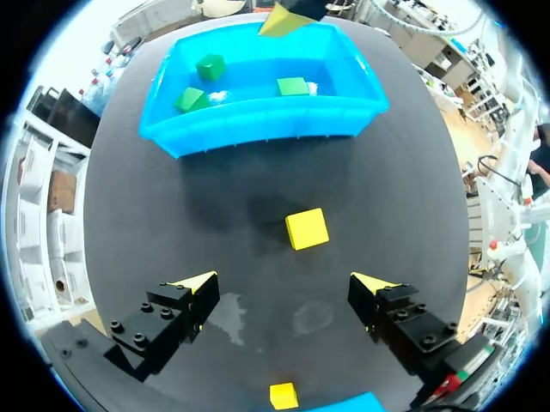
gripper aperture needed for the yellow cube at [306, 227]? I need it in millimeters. I'd estimate 32 mm.
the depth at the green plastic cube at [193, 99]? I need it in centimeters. Maybe 15.5 cm.
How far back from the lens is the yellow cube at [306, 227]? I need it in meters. Roughly 0.152 m.
